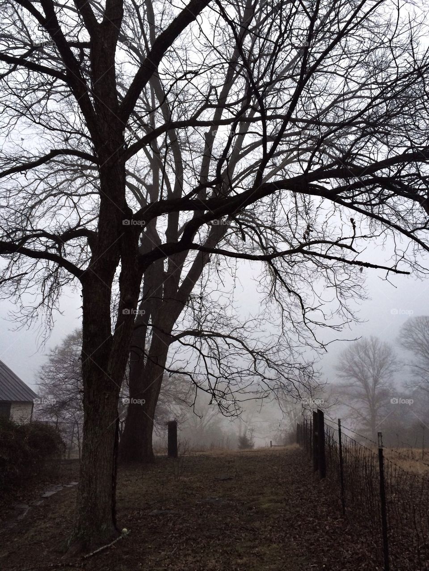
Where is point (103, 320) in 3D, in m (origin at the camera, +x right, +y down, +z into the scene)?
(-1.54, 0.49, 5.87)

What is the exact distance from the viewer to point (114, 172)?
609 centimetres

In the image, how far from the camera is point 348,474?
673cm

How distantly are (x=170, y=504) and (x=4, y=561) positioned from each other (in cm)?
279

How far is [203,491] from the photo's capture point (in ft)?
27.3

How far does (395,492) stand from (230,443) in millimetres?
39688

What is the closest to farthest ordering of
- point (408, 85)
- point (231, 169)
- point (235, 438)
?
point (408, 85) → point (231, 169) → point (235, 438)

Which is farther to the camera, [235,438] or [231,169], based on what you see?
[235,438]

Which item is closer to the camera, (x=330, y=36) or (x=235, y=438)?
(x=330, y=36)

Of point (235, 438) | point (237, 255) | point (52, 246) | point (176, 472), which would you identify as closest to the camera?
point (237, 255)

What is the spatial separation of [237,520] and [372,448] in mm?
15306

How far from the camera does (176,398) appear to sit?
2623 cm

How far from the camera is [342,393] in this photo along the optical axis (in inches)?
1858

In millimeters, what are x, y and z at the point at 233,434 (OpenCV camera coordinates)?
(2807, 21488, 61250)

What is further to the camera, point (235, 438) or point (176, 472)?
point (235, 438)

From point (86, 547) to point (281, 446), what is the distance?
2196cm

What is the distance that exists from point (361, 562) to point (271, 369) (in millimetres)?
5091

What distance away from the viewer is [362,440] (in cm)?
3791

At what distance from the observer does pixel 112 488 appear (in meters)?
5.54

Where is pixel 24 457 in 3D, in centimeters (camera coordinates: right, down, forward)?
(-443, 402, 991)

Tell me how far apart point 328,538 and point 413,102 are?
17.7 feet

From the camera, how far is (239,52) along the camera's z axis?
4.00 metres

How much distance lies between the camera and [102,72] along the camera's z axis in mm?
6297
